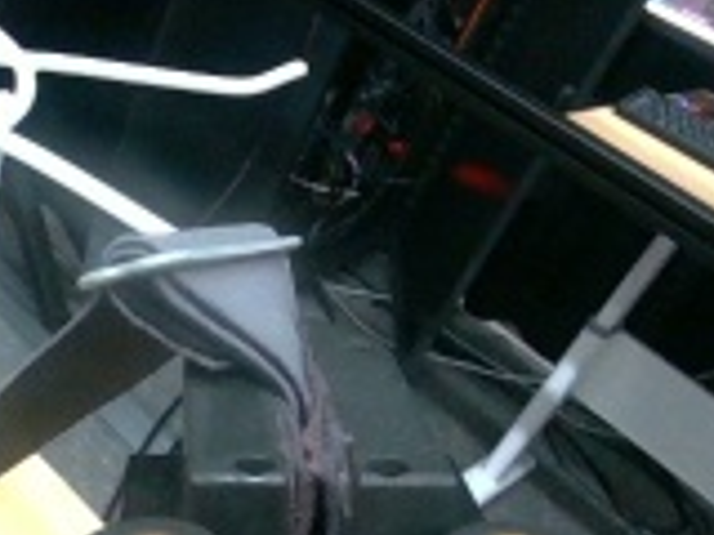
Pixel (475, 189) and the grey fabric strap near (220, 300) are 175 centimeters apart.
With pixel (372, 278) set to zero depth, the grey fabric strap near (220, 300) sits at -220 centimeters.
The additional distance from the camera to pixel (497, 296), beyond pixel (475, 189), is 45 centimeters.
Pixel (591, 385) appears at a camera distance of 173 centimeters.
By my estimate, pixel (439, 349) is 214 centimeters from the camera.
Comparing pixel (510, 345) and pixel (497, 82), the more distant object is pixel (510, 345).
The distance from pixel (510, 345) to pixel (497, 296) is 11 centimeters.
